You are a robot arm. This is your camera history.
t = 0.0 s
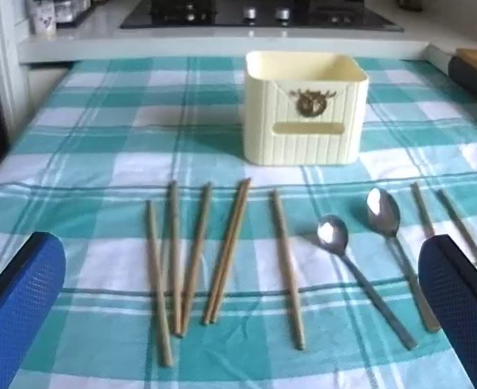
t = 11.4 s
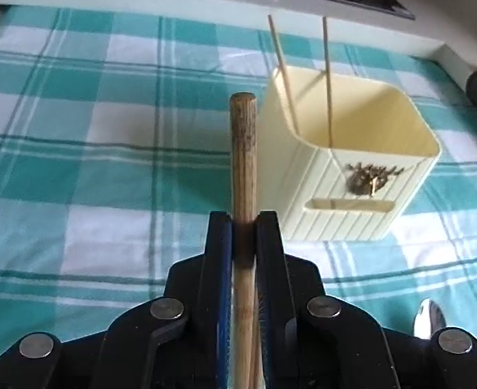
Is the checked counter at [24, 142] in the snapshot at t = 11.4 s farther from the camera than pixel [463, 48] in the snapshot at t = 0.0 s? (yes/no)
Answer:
No
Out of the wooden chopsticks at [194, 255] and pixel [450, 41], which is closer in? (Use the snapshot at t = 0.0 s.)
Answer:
The wooden chopsticks at [194, 255]
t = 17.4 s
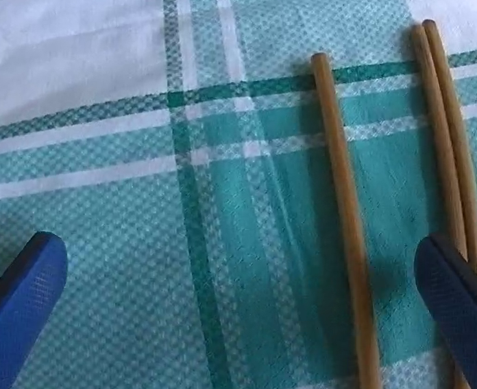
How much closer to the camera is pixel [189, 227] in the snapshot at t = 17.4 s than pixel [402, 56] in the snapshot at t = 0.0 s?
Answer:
83.3 centimeters
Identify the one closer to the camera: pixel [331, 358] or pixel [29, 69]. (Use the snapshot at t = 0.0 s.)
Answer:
Pixel [331, 358]
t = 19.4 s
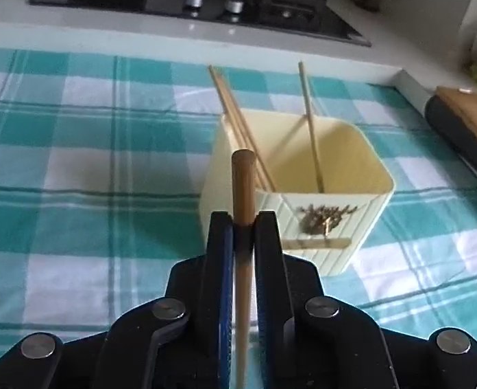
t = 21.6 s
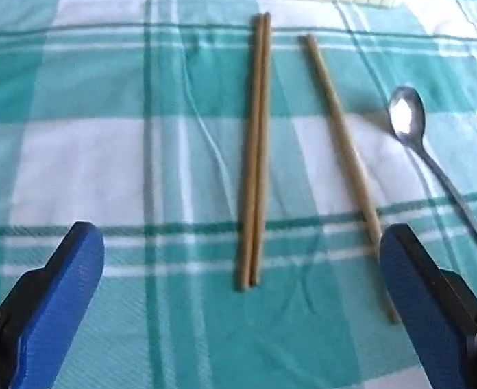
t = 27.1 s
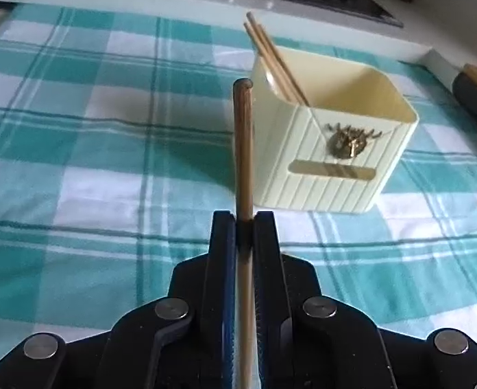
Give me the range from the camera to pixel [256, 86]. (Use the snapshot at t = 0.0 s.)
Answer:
51.7 centimeters
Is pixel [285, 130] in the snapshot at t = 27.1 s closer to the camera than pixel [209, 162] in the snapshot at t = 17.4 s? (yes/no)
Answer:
No
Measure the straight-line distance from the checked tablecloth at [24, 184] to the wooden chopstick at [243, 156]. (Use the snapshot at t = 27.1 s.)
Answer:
31.0 centimeters
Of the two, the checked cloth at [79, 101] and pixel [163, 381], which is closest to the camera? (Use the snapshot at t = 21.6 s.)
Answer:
Pixel [163, 381]
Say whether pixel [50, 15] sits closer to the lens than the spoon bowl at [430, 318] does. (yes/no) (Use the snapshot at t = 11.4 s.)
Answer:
No
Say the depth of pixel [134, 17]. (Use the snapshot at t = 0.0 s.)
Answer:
104.2 centimeters
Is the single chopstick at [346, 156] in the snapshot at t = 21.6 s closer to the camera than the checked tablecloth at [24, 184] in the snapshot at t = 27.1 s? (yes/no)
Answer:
Yes
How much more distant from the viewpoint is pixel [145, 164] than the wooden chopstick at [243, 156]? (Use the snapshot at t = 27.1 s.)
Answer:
29.4 centimeters
